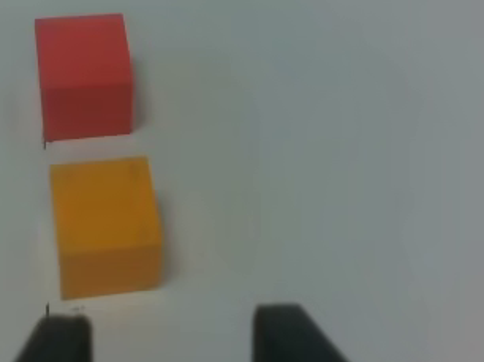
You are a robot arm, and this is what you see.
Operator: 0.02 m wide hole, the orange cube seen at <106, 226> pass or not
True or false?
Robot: False
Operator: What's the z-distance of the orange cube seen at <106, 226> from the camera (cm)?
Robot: ~36.0 cm
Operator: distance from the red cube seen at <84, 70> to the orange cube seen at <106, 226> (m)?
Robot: ~0.076 m
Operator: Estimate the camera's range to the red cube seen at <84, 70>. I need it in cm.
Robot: ~40.4 cm
